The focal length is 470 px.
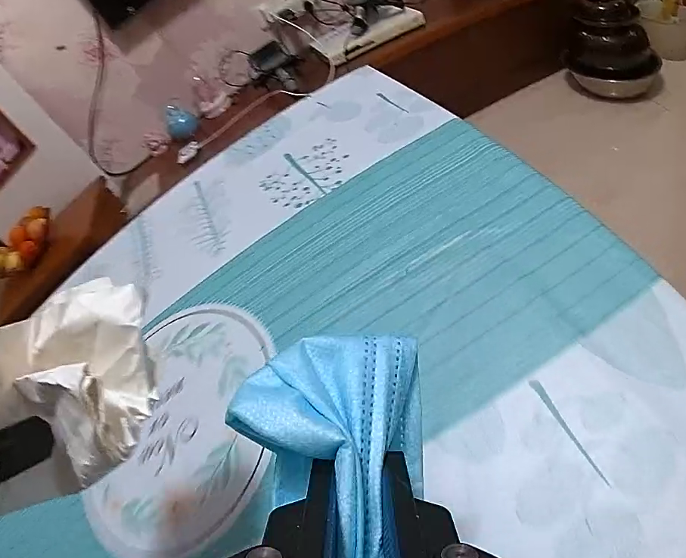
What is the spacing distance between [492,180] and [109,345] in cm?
28.6

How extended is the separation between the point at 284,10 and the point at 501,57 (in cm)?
78.7

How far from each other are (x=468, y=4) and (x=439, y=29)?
0.716ft

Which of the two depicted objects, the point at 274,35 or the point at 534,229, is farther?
the point at 274,35

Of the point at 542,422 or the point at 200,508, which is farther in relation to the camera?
the point at 200,508

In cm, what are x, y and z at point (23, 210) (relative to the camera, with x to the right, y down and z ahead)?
(-124.5, -32.2, 150.0)

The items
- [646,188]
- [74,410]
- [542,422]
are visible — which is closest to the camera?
[74,410]

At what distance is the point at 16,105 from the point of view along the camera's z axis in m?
1.295

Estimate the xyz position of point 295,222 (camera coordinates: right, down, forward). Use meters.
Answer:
(-0.041, -0.049, 0.404)

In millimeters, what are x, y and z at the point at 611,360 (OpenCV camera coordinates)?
(146, 39, 220)

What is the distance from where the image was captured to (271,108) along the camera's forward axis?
4.599ft

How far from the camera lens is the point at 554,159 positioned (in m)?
1.312

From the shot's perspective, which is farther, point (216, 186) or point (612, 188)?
point (612, 188)

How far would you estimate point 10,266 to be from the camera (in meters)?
1.281

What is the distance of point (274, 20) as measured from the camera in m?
1.491

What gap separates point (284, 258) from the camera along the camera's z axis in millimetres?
380

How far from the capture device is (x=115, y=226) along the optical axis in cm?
138.4

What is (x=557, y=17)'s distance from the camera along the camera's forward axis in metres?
1.422

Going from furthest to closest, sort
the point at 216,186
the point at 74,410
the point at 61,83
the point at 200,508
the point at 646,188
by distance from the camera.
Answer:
1. the point at 61,83
2. the point at 646,188
3. the point at 216,186
4. the point at 200,508
5. the point at 74,410

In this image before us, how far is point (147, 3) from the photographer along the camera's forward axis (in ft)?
4.310

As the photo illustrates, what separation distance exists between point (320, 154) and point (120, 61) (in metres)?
1.420

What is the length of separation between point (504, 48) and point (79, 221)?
155.0 cm

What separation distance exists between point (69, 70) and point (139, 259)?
1384 millimetres
